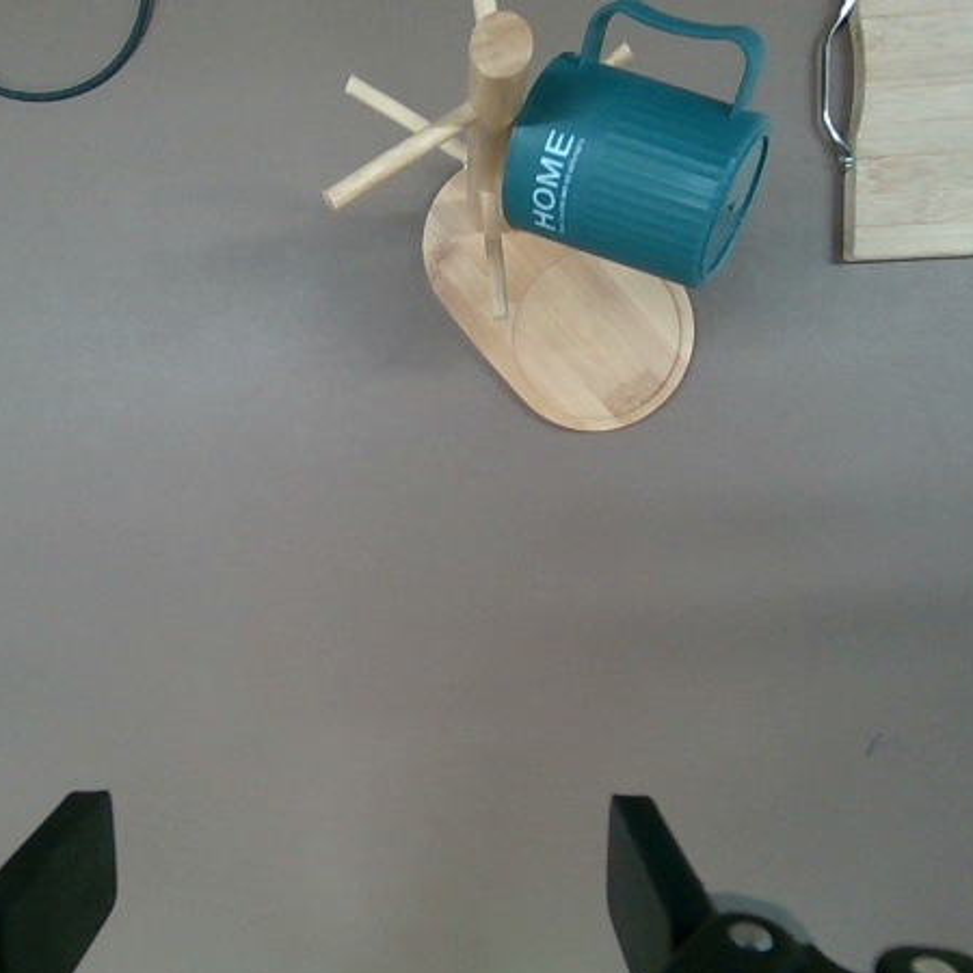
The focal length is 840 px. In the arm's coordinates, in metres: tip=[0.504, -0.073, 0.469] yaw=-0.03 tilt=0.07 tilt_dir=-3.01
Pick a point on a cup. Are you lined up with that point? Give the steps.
Cup: at (634, 150)
Spot straight below the gripper: (442, 548)
Error right in the picture ≈ 0.094 m
Error up in the picture ≈ 0.199 m
Picture right, in the arm's axes = (cos(yaw), sin(yaw)) = (cos(-0.03), sin(-0.03)) = (1.000, -0.030)
Picture up, in the arm's axes = (-sin(yaw), cos(yaw)) = (0.030, 1.000)
Move = error right * picture right + error up * picture up = 0.094 * (1.000, -0.030) + 0.199 * (0.030, 1.000) = (0.100, 0.196) m
New position = tip + move = (0.504, -0.073) + (0.100, 0.196) = (0.604, 0.123) m
Length of the move = sqrt(0.100^2 + 0.196^2) = 0.220 m
Lined up (within 0.02 m)? 0.220 >= 0.02, so no
